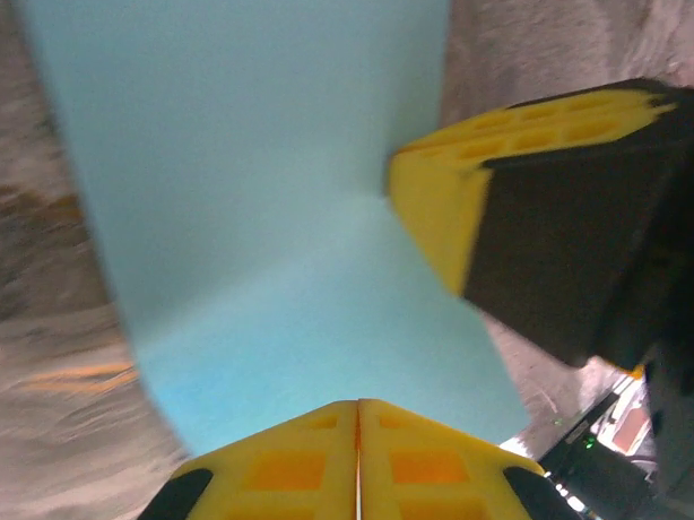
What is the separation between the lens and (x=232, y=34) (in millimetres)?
85

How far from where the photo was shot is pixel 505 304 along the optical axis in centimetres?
10.7

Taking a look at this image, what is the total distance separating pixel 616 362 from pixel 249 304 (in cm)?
9.2

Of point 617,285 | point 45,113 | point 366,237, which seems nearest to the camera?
point 45,113

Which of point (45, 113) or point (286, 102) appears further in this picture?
point (286, 102)

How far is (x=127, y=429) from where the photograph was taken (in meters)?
0.105

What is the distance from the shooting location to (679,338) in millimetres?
97

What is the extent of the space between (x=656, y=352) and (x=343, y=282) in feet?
0.272

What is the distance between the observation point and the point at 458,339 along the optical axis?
0.199 metres

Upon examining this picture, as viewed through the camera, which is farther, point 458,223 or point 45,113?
point 458,223

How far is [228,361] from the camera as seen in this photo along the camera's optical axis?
0.118 meters

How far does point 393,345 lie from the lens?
166 mm

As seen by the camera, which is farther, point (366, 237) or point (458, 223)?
point (366, 237)

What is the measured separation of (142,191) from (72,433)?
56 millimetres

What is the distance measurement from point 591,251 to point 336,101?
6.7 cm

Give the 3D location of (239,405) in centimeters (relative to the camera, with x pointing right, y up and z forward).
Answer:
(-3.1, -4.1, 12.6)

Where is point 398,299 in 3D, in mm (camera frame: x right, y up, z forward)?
(18, -14, 157)

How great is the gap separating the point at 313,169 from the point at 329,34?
0.101 ft

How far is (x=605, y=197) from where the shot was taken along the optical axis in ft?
0.275

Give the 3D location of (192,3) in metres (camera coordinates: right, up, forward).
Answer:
(-0.028, 0.046, 0.079)

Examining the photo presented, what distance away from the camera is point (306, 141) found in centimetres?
10.6

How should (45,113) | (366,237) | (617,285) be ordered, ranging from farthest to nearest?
(366,237), (617,285), (45,113)

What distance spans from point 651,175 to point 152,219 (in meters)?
0.095
